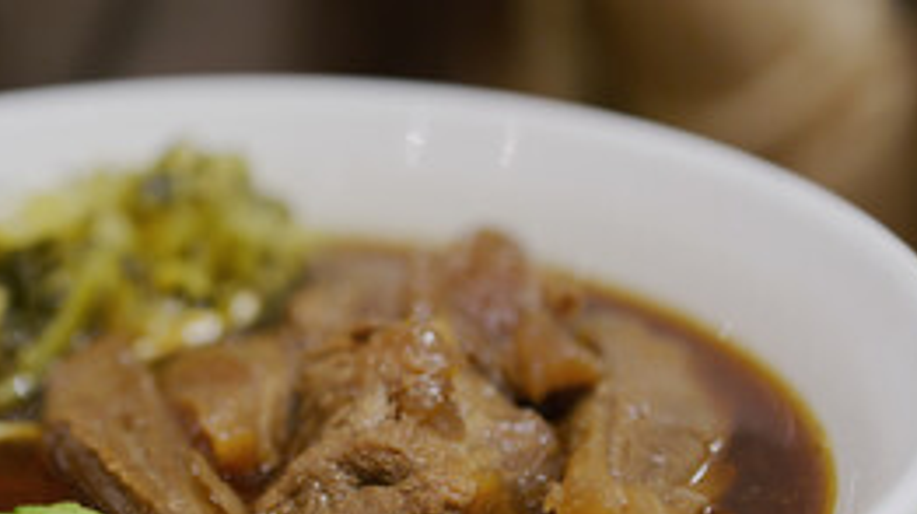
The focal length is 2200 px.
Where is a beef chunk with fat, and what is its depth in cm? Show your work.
Pixel: (400, 456)
Edge pixels: (257, 505), (533, 414)
Apparent size = sqrt((533 - 257)**2 + (505 - 414)**2) = 291 px
Physical size ~ 4.2 cm
Depth = focal length * physical size / apparent size = 2200 * 4.2 / 291 = 31.8 cm
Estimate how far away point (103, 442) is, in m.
0.337
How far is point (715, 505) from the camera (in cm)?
32.5
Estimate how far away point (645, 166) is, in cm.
40.0
